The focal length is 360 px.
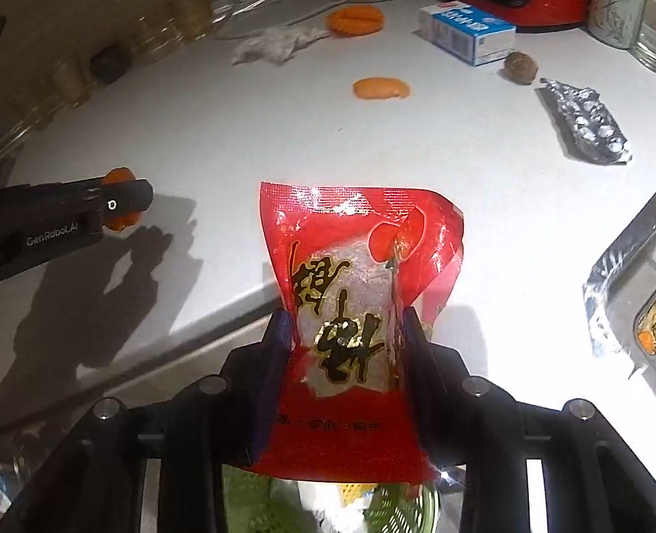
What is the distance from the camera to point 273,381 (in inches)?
3.69

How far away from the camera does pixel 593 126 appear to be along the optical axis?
0.250 metres

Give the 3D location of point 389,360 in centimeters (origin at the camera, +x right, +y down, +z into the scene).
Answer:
(2.0, 3.2, 11.9)

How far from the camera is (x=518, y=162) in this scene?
24.5cm

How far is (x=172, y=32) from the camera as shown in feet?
1.598

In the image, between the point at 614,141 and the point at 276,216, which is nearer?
the point at 276,216

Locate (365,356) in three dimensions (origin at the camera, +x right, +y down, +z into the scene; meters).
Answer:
(0.013, 0.031, 0.121)

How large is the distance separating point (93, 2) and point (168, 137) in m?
0.405

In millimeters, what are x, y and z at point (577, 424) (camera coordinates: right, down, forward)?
(56, 38, 62)

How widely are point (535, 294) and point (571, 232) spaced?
0.060 metres

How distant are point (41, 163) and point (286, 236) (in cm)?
51.0

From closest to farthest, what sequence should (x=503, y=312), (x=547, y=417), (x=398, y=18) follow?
(x=547, y=417) → (x=503, y=312) → (x=398, y=18)

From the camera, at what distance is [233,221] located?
0.262 metres

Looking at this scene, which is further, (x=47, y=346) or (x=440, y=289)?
(x=47, y=346)

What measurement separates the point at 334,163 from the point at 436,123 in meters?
0.098

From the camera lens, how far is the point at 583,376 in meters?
0.159

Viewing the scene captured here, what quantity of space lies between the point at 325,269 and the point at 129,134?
375 mm

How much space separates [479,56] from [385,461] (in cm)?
38.2

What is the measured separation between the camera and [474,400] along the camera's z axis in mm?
74

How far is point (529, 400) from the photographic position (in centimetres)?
16.2

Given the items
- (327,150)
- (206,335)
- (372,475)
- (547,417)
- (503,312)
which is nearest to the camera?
(547,417)

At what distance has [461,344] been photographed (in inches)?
7.34

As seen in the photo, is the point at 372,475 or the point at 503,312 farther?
the point at 503,312
